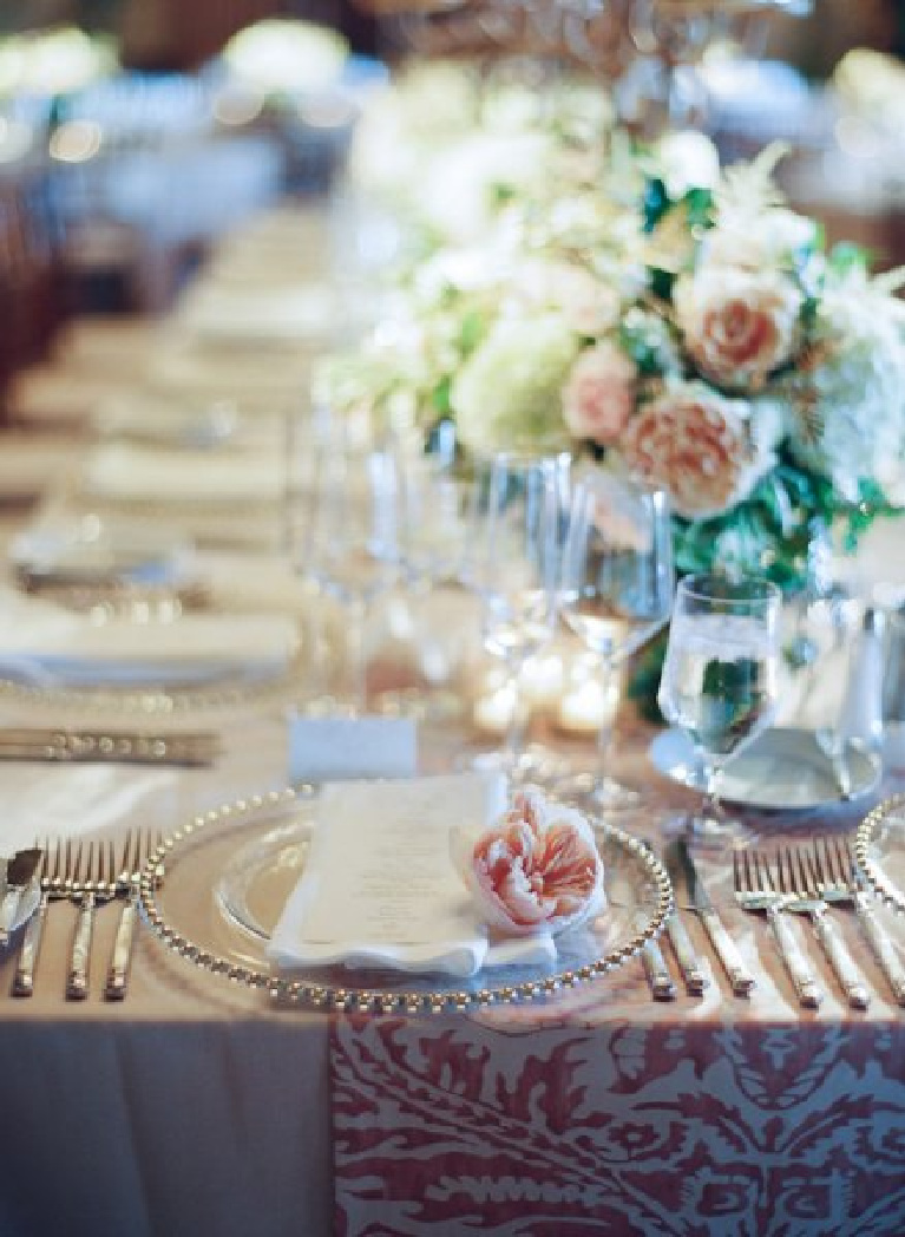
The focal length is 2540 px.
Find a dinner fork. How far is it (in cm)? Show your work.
Location: (129, 910)
Edge pixels: (112, 1000), (141, 829)
Apparent span = sqrt((141 - 112)**2 + (1000 - 829)**2) = 173 px
Physical span ~ 10.7 cm
Depth = focal length * physical span / apparent span = 2540 * 10.7 / 173 = 157.1 cm
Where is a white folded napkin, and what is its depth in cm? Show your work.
Location: (395, 882)
Edge pixels: (275, 929), (505, 805)
Apparent span = sqrt((505 - 275)**2 + (929 - 805)**2) = 261 px
Physical span ~ 15.7 cm
Depth = focal length * physical span / apparent span = 2540 * 15.7 / 261 = 152.8 cm
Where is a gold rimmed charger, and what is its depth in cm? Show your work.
Location: (274, 868)
Edge pixels: (139, 894), (651, 937)
Apparent span = sqrt((651 - 139)**2 + (937 - 894)**2) = 514 px
Physical span ~ 31.0 cm
Depth = focal length * physical span / apparent span = 2540 * 31.0 / 514 = 153.2 cm
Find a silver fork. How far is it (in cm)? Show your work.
Location: (820, 921)
Edge pixels: (782, 848), (864, 1008)
Apparent span = sqrt((864 - 782)**2 + (1008 - 848)**2) = 180 px
Physical span ~ 11.2 cm
Depth = focal length * physical span / apparent span = 2540 * 11.2 / 180 = 158.0 cm
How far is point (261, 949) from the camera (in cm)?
149.4
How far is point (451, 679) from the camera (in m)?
1.958
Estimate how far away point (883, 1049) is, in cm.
146.0
